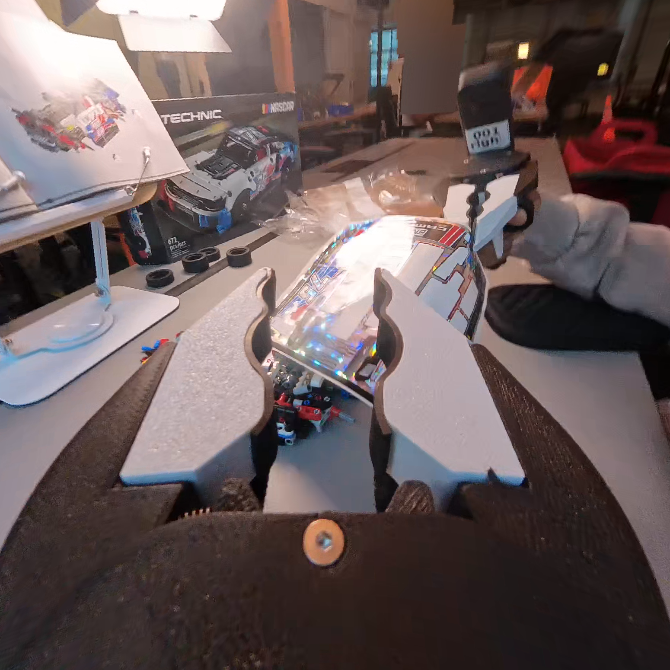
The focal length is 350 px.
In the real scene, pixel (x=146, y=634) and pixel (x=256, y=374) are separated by 48mm, point to point.
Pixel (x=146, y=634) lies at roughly 45mm from the camera.
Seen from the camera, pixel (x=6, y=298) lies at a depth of 1943mm.
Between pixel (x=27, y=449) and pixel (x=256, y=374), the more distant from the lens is pixel (x=27, y=449).
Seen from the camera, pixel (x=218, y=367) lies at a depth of 86mm.
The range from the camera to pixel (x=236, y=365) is 86mm.
